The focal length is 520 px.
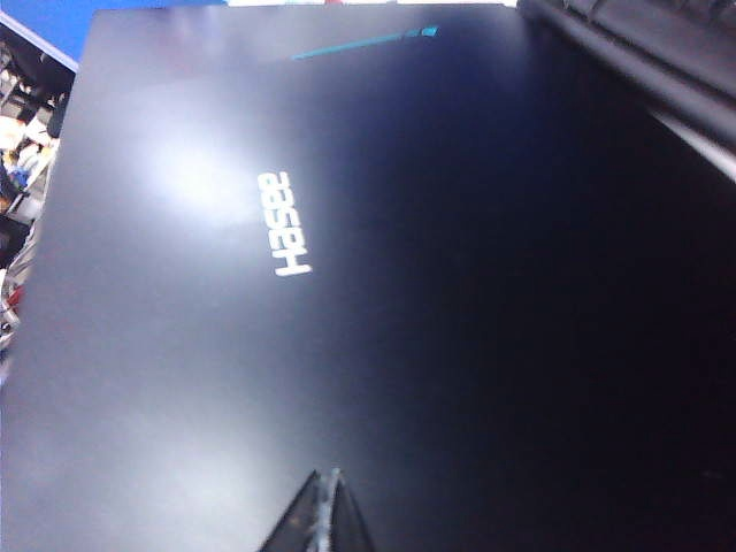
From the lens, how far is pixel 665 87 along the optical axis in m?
0.222

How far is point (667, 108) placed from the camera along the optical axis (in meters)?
0.219

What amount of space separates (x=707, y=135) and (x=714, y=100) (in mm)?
17

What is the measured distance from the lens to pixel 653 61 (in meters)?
0.236

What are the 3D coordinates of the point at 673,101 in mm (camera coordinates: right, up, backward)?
(123, 71, -217)

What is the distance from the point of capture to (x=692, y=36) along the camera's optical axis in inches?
8.95

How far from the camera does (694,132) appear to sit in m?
0.209

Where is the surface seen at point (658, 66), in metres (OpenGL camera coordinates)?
(0.126, 0.092, -0.233)

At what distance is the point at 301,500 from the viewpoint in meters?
0.086

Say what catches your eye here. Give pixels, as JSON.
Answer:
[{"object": "white Hasee logo", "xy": [284, 224]}]

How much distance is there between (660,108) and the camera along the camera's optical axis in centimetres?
22.1

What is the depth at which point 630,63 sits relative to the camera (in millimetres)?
238
